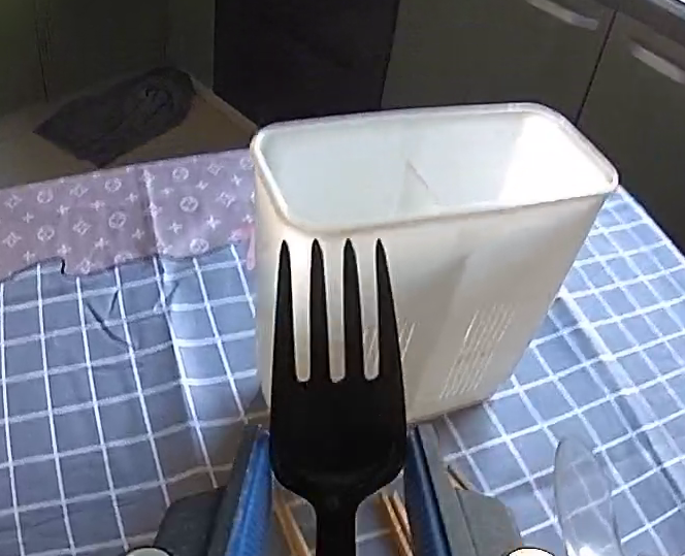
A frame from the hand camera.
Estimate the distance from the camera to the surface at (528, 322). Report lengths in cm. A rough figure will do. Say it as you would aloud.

thirty centimetres

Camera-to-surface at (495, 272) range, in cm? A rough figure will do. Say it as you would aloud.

twenty-six centimetres

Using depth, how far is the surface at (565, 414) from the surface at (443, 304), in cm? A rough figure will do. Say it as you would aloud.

fifteen centimetres

